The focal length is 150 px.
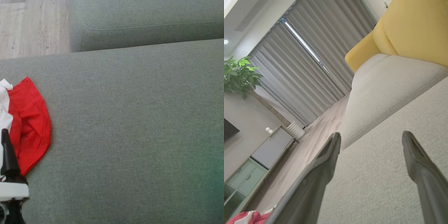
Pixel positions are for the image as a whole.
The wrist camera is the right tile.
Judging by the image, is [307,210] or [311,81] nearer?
[307,210]

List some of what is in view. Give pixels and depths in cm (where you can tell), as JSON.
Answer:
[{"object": "cabinet", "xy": [232, 190], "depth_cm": 197.5}, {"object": "plant", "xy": [237, 75], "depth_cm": 316.2}, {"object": "garment", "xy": [252, 216]}]

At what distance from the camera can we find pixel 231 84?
3.177 meters

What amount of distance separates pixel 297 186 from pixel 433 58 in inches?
29.66

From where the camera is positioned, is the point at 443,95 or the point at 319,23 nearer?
the point at 443,95

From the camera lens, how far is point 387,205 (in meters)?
0.205

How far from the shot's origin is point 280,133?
9.951ft

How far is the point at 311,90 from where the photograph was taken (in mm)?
3930

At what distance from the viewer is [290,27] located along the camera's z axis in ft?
11.530

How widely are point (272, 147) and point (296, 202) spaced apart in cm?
285.2

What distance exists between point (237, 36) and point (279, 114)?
1.757m

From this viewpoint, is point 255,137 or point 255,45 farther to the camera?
point 255,45

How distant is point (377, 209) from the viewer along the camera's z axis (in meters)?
0.212

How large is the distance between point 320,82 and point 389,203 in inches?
147.05

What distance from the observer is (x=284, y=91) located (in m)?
4.042

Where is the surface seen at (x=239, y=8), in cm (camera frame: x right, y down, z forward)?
(-161.8, -175.5, 303.8)

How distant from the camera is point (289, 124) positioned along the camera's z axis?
3541 mm

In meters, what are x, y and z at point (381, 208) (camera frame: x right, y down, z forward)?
(0.066, 0.143, 0.209)
